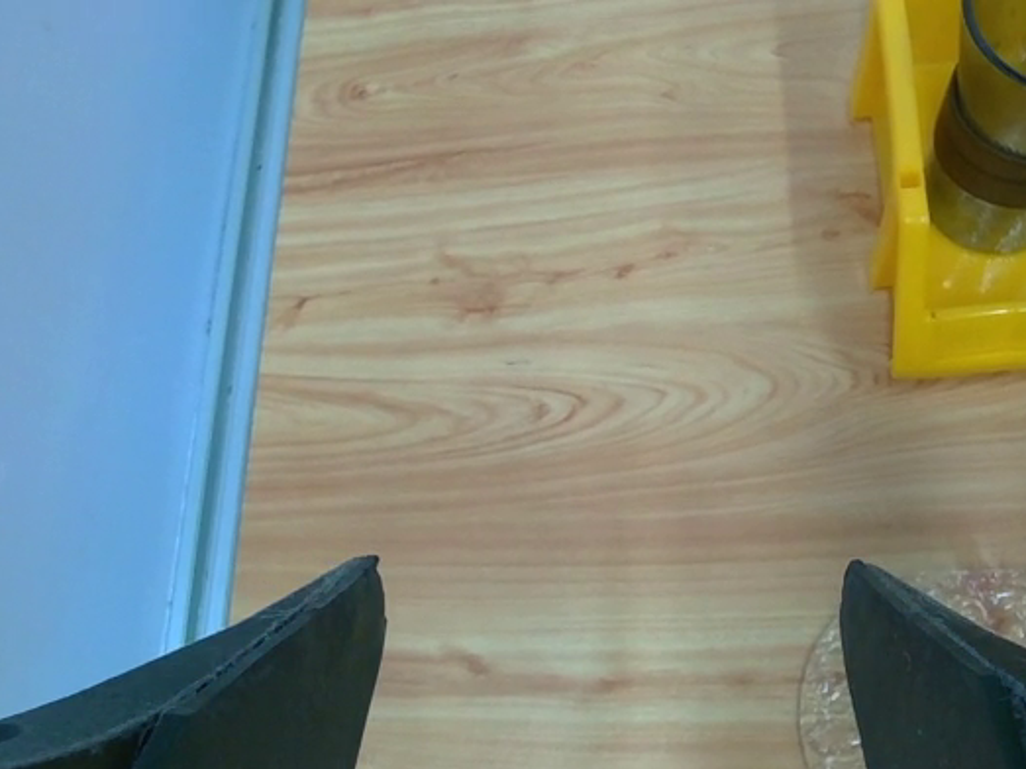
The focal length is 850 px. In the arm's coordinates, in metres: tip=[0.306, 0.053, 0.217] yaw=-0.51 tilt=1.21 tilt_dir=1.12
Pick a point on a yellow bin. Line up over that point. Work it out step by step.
Yellow bin: pixel (991, 324)
Spot straight below the gripper: (687, 680)
Gap right in the picture ≈ 0.122 m
Gap up in the picture ≈ 0.129 m
Picture right, in the arm's axes = (cos(yaw), sin(yaw)) = (cos(-0.51), sin(-0.51)) = (0.873, -0.488)
Picture up, in the arm's axes = (-sin(yaw), cos(yaw)) = (0.488, 0.873)
Move = gap right · picture right + gap up · picture up = 0.122 · (0.873, -0.488) + 0.129 · (0.488, 0.873) = (0.169, 0.053) m
Goal = tip + move = (0.306, 0.053) + (0.169, 0.053) = (0.475, 0.106) m
Distance to move = √(0.169² + 0.053²) = 0.177 m
Lined up before the move (within 0.02 m)? 0.177 ≥ 0.02, so no
